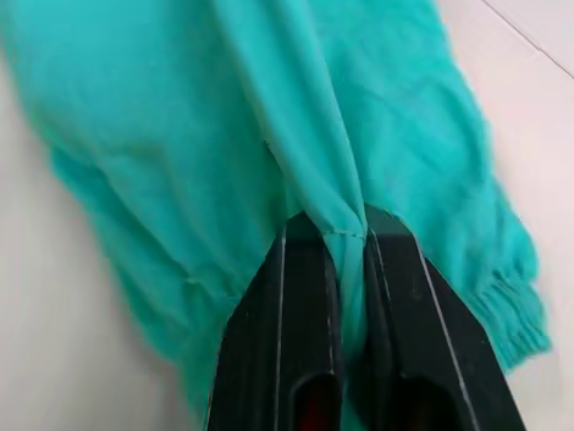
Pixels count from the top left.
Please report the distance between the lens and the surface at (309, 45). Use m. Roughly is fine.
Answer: Roughly 0.09 meters from the viewpoint.
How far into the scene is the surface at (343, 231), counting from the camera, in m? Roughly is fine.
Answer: The depth is 0.07 meters.
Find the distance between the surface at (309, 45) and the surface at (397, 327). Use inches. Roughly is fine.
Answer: About 2 inches apart.
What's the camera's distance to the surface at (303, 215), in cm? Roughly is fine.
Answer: It's about 8 centimeters away.
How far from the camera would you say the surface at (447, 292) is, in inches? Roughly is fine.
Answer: It's roughly 3 inches from the lens.
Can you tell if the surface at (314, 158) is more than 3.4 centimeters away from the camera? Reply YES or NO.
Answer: YES
